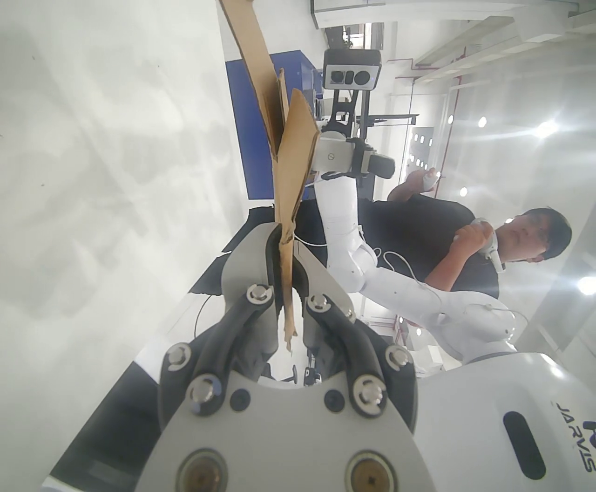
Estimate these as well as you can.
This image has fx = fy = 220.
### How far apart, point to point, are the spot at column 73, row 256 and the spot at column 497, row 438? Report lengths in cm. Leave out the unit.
50.1

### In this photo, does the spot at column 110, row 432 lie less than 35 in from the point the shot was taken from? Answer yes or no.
yes

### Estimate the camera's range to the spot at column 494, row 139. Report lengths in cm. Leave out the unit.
463.5

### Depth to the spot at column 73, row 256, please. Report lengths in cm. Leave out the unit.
21.3

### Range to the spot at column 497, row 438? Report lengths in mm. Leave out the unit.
225

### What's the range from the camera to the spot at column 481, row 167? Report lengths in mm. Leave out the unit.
5002

